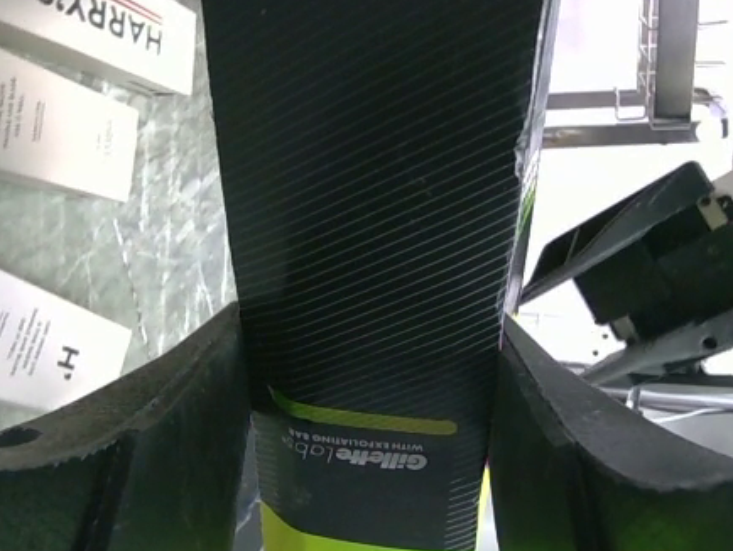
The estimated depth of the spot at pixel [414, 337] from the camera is 11.9 centimeters.
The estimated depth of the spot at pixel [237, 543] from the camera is 59.1 centimeters.
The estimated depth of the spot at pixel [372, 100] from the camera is 9.7 centimeters.
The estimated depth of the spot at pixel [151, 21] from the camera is 40.4 centimeters.
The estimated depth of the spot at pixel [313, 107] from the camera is 10.0 centimeters.
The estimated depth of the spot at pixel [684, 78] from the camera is 50.9 centimeters.
